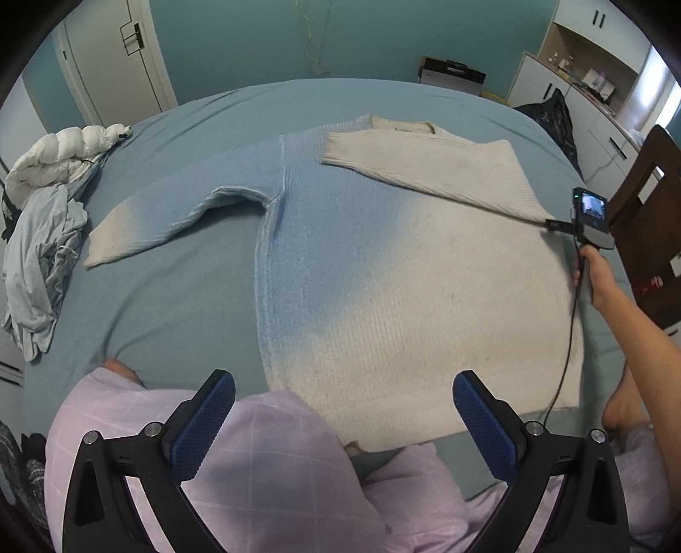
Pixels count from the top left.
Please compare pixel x=348, y=414 and pixel x=238, y=284 and say which is nearer to the camera.
A. pixel x=238, y=284 B. pixel x=348, y=414
B.
From the camera, how far is pixel x=525, y=283?
A. 38cm B. 58cm C. 24cm D. 16cm
A.
Which is closer to where the photo was taken from, pixel x=157, y=290 or pixel x=370, y=160?
A. pixel x=157, y=290 B. pixel x=370, y=160
A.
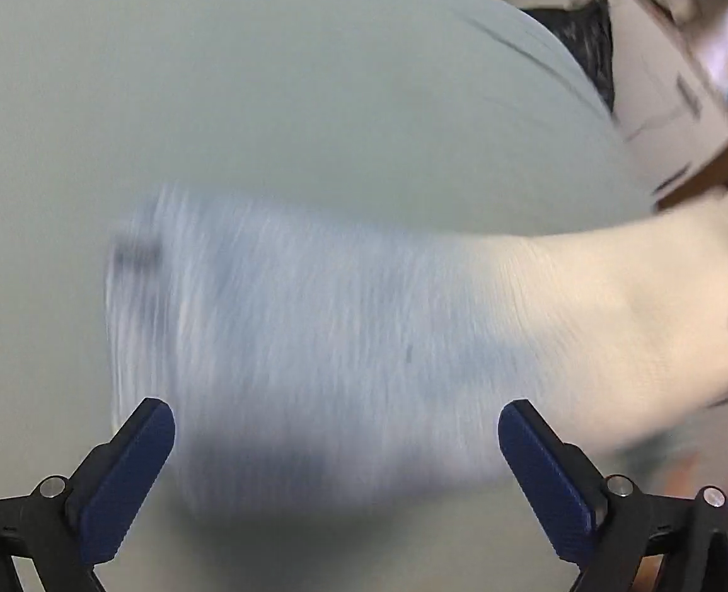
Please compare pixel x=341, y=147 and pixel x=569, y=546 and say which is nearer to the camera.
A. pixel x=341, y=147 B. pixel x=569, y=546
B.
From the camera, how far is pixel x=321, y=92?
A. 53cm B. 34cm
B.
Which is closer to where the photo was taken from, pixel x=285, y=105 or pixel x=430, y=111?
A. pixel x=285, y=105 B. pixel x=430, y=111
A.
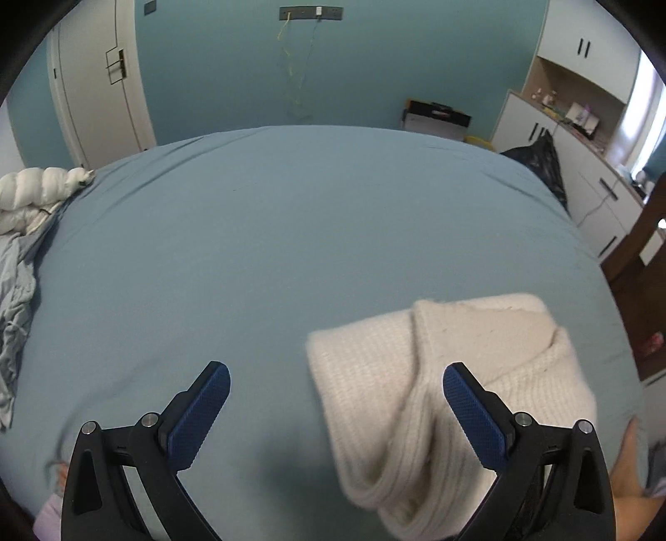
Please compare pixel x=339, y=175 and pixel x=484, y=415 and say which is nearer to the camera.
A. pixel x=339, y=175 B. pixel x=484, y=415
B.
From the camera, how far is pixel x=239, y=418?
A. 4cm B. 14cm C. 8cm D. 26cm
D.
Which is closer to where the photo was taken from, pixel x=266, y=245 or pixel x=328, y=140?
A. pixel x=266, y=245 B. pixel x=328, y=140
A.
